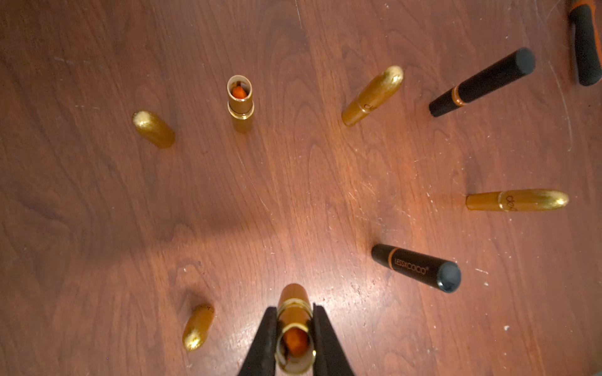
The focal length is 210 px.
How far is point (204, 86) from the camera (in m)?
0.19
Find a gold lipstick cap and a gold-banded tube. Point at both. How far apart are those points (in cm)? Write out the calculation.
Gold lipstick cap: pixel (383, 86), depth ≈ 15.6 cm
Gold-banded tube: pixel (153, 129), depth ≈ 15.1 cm
Offset across the image ≈ 17.0 cm
Depth offset = 15.6 − 15.1 = 0.5 cm
Straight-line distance = √(offset across the image² + depth offset²) = √(17.0² + 0.5²) = 17.0 cm
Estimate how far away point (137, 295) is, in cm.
17.2
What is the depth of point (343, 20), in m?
0.22
